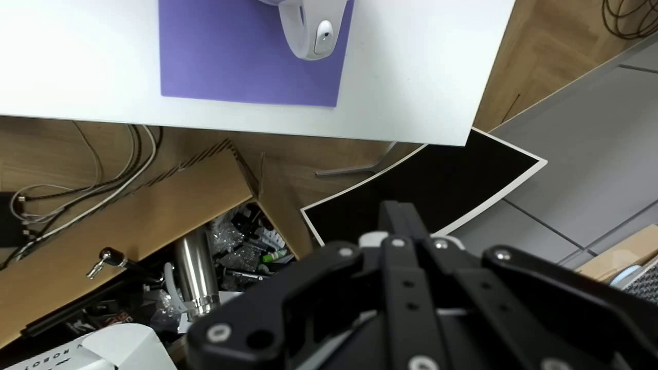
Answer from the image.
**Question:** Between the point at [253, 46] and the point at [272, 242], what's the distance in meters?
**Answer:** 0.735 m.

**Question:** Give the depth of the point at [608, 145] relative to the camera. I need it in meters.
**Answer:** 1.341 m.

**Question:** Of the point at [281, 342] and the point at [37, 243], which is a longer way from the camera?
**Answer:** The point at [37, 243].

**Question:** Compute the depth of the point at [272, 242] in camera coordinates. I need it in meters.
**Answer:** 1.156 m.

